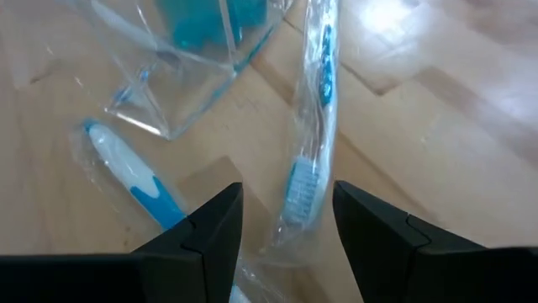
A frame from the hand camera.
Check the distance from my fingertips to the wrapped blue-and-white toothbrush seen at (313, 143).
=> roughly 0.039 meters
